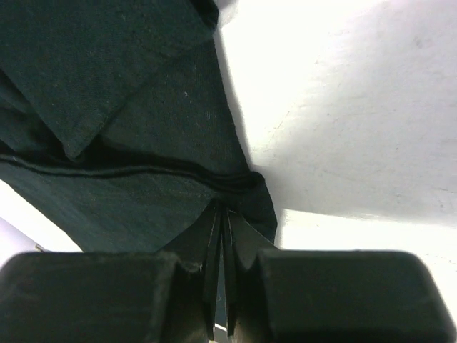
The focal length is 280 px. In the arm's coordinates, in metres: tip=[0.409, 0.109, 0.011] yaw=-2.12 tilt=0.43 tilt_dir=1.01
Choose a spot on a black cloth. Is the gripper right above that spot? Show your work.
Black cloth: at (143, 121)
Spot straight below the gripper: (226, 197)
Gap right in the picture ≈ -0.038 m
Gap up in the picture ≈ 0.043 m
Picture right, in the arm's axes = (cos(yaw), sin(yaw)) = (cos(-2.12), sin(-2.12)) = (-0.522, -0.853)
Picture up, in the arm's axes = (-sin(yaw), cos(yaw)) = (0.853, -0.522)
Move = gap right × picture right + gap up × picture up = -0.038 × (-0.522, -0.853) + 0.043 × (0.853, -0.522) = (0.057, 0.010) m
New position = tip + move = (0.409, 0.109) + (0.057, 0.010) = (0.466, 0.119) m
Length of the move = √(0.057² + 0.010²) = 0.058 m
Lined up (within 0.02 m)? 0.058 ≥ 0.02, so no
